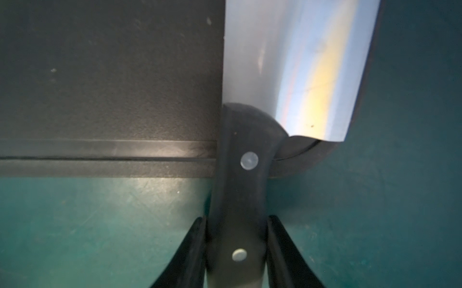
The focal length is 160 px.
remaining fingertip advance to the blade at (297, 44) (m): 0.016
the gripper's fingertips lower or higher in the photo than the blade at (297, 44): lower
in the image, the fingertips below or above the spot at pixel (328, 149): below
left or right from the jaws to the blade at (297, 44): right
